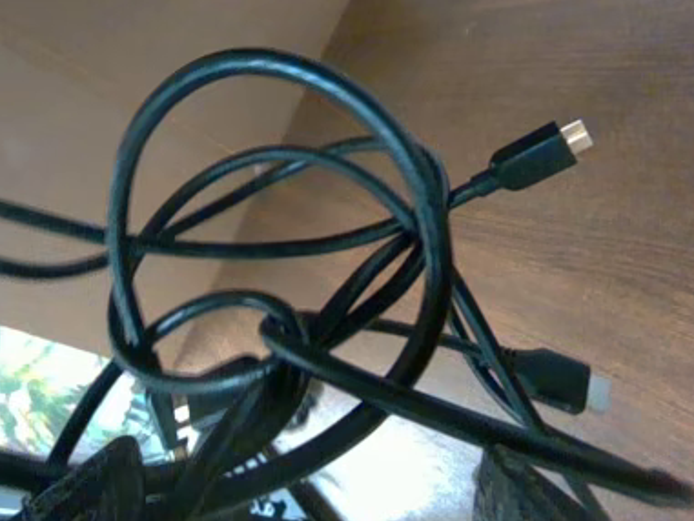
From the lens, the point at x=40, y=416 is about 2442 millimeters away.
From where the picture was taken, the point at x=565, y=500 is about 75 millimeters away.
Weighing the point at x=503, y=88 against the point at x=594, y=175 for camera distance, the nearer is the point at x=594, y=175.
